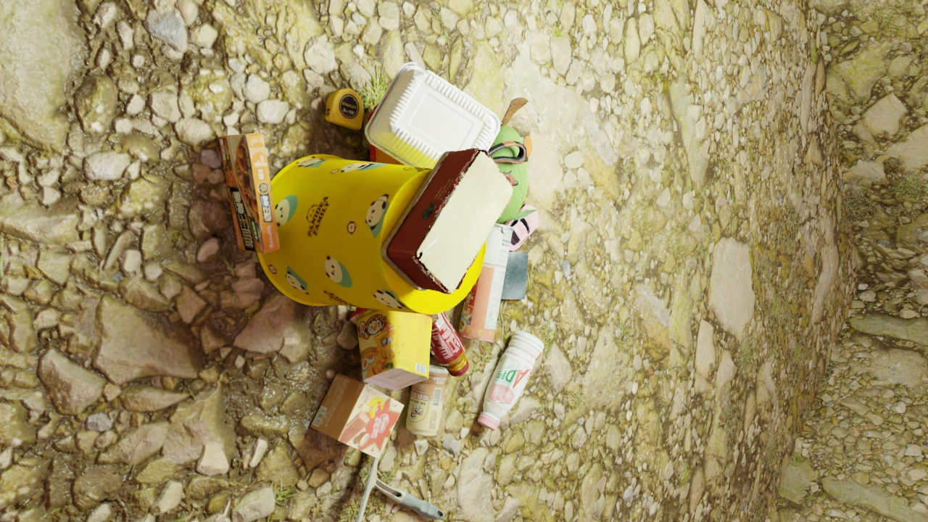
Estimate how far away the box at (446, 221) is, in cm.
78.9
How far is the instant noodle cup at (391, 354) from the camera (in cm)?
103.4
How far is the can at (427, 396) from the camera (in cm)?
115.5
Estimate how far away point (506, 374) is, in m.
1.273
